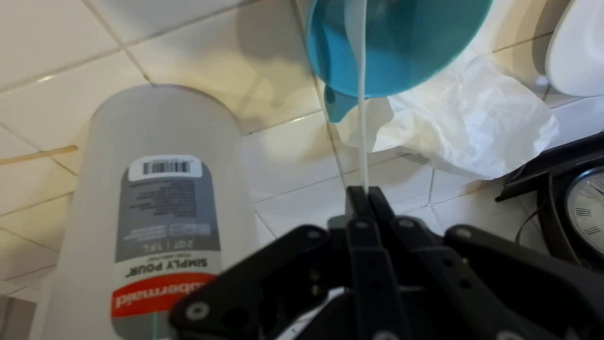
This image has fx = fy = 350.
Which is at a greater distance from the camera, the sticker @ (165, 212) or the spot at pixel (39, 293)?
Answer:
I think the spot at pixel (39, 293).
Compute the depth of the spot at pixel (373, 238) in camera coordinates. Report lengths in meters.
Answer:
Roughly 0.118 meters from the viewpoint.
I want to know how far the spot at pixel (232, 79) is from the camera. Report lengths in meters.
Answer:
Close to 0.264 meters.
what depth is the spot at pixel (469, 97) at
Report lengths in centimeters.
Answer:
It's about 29.8 centimeters away.
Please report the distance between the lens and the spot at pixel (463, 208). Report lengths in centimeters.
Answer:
The spot at pixel (463, 208) sits about 50.6 centimeters away.
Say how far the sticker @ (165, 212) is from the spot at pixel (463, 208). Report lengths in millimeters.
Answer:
roughly 446 millimeters
